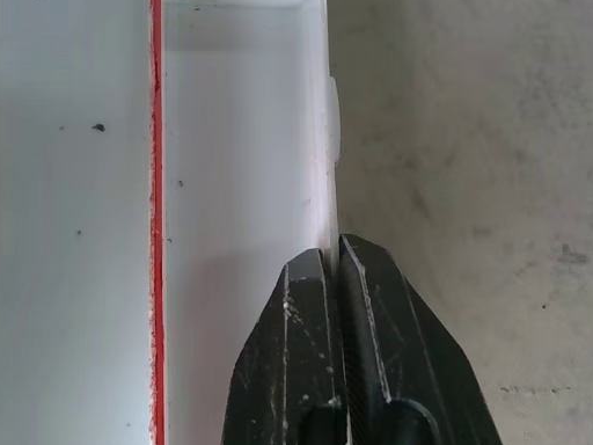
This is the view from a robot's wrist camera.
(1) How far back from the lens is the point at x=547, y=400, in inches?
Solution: around 4.4in
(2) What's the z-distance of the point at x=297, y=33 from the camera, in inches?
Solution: around 5.1in
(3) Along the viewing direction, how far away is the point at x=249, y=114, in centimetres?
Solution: around 12.3cm
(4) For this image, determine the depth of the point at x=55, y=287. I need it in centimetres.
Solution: around 9.4cm
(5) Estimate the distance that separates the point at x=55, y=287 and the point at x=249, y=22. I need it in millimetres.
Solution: around 86mm
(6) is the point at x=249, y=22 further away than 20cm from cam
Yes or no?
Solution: no
